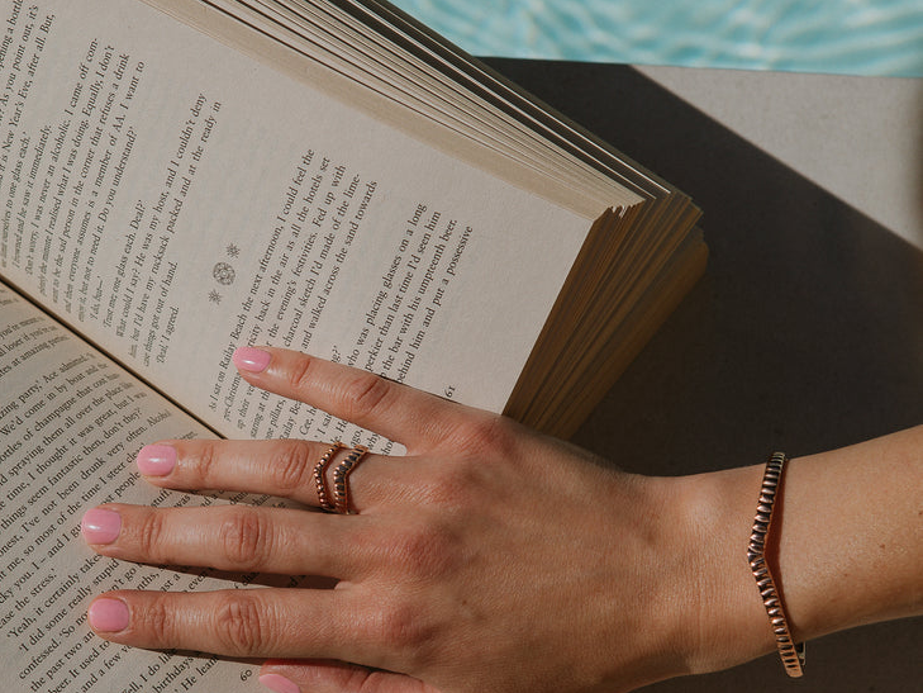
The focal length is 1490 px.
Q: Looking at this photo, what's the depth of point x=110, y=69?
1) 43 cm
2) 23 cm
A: 1)
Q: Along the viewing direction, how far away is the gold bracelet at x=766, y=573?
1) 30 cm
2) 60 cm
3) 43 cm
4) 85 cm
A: 3)
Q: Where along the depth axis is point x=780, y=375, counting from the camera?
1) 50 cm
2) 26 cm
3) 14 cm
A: 1)
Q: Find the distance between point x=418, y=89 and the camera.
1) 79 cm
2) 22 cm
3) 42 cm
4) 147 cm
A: 3)
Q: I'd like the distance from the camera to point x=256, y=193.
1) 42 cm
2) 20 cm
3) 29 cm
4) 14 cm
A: 1)
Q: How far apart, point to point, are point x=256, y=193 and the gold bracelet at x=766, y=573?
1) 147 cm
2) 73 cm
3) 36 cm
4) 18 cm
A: 4)
